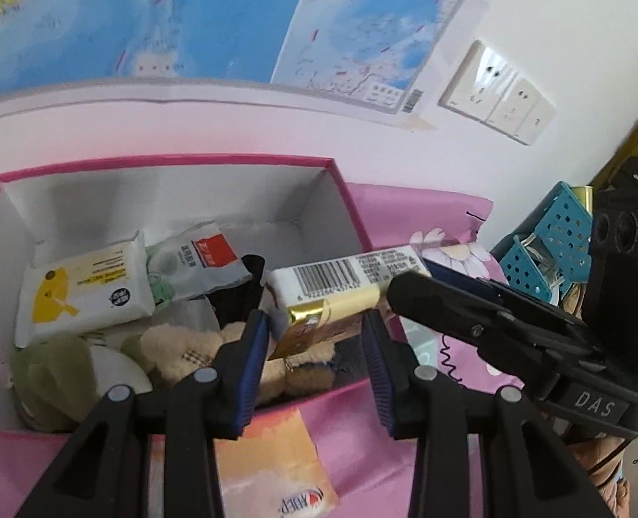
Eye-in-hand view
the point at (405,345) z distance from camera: 0.09 metres
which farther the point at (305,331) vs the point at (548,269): the point at (548,269)
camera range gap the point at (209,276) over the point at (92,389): 0.11 metres
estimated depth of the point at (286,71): 0.19 metres
